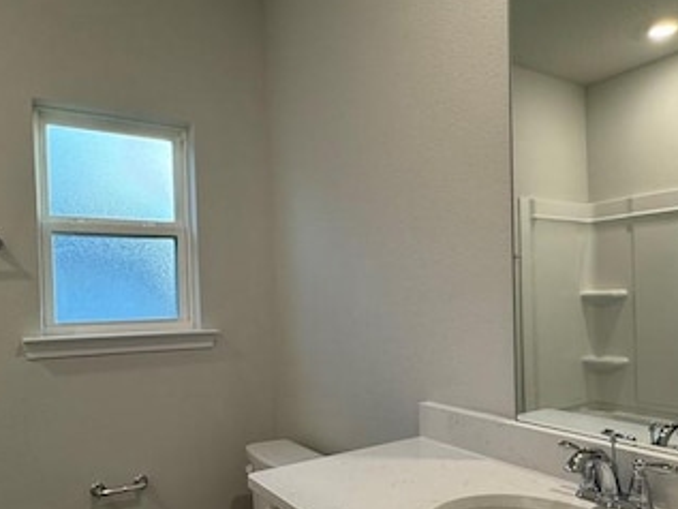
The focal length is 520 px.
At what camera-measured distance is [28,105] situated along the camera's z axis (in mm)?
1997

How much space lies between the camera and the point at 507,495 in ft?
3.25

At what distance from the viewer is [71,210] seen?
2103 mm

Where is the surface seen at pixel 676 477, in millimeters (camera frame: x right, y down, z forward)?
(609, 405, 868)

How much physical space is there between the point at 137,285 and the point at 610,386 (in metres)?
1.80

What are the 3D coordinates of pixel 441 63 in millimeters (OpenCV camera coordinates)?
(292, -514, 1505)

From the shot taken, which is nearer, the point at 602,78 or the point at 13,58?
the point at 602,78

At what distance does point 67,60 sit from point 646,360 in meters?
2.13

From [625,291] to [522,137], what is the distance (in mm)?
441

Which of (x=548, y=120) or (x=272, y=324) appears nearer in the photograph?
(x=548, y=120)

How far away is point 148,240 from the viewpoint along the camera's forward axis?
2.24 m

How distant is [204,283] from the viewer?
2.25 meters

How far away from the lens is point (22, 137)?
1.98 metres

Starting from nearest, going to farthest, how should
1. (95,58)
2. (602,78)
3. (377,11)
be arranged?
1. (602,78)
2. (377,11)
3. (95,58)

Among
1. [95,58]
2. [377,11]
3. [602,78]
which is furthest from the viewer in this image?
[95,58]

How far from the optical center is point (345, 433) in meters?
1.88

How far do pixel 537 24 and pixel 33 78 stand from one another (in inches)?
67.6

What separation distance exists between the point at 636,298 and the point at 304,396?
1.41 metres

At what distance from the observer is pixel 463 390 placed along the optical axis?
1.37m

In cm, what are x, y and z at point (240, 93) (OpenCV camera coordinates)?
(-42, -68, 242)

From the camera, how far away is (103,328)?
2.08m

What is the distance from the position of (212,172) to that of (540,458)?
174 centimetres

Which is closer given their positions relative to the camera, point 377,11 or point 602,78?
point 602,78
